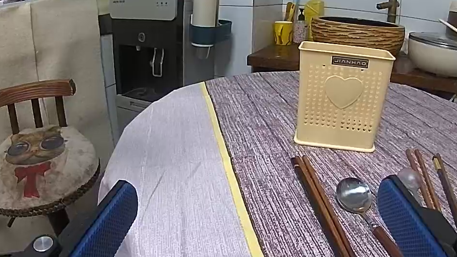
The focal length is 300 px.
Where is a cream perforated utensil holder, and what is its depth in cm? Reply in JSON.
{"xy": [343, 81], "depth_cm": 41.8}
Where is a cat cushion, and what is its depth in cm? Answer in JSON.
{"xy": [38, 170], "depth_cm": 49.4}
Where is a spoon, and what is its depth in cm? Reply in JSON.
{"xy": [353, 194], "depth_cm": 31.6}
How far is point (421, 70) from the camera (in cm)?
98.1
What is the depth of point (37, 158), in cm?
53.1
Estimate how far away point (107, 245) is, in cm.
7.9
